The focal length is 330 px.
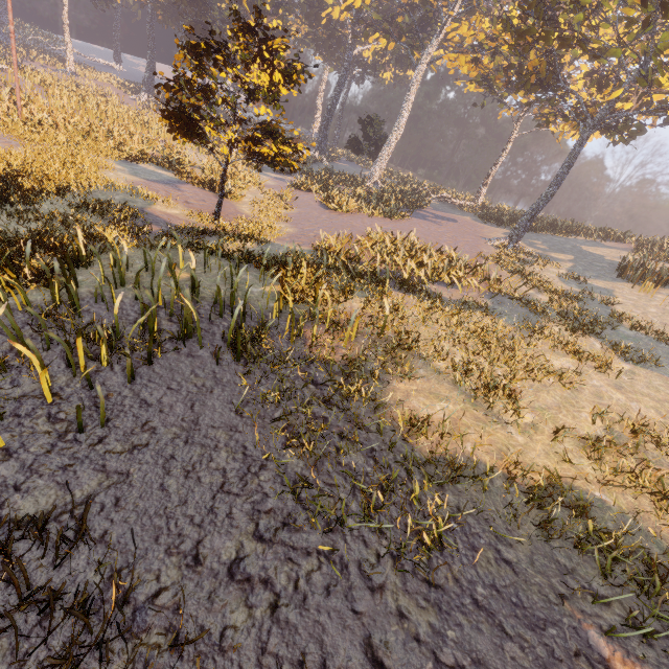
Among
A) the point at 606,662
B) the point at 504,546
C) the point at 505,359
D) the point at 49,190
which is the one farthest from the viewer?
the point at 49,190

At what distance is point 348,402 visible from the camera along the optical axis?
6.04 m

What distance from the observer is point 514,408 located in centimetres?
673

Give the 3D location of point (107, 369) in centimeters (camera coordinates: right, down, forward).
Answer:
(-377, 58, 555)

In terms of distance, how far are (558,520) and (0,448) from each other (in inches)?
288

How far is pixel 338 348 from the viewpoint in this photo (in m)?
7.57

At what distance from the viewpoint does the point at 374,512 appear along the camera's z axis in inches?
167

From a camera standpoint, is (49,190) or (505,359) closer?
(505,359)

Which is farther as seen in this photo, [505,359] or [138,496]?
[505,359]

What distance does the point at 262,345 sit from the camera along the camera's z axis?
22.7ft

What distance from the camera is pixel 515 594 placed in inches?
147

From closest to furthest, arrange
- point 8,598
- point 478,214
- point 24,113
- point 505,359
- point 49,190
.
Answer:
point 8,598 < point 505,359 < point 49,190 < point 24,113 < point 478,214

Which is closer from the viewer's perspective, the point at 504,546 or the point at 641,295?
the point at 504,546

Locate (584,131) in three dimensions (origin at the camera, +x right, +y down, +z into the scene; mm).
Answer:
(13706, -11131, 18312)

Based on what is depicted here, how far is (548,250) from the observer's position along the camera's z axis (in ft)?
72.6

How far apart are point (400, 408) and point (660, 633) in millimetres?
3922

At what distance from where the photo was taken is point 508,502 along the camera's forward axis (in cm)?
479

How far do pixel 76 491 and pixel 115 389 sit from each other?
5.78 ft

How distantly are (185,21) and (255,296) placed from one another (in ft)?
199

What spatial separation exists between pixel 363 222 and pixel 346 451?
56.2ft

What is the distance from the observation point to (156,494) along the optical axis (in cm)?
396

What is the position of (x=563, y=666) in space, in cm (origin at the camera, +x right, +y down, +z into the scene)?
(223, 322, 325)

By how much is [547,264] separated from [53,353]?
840 inches
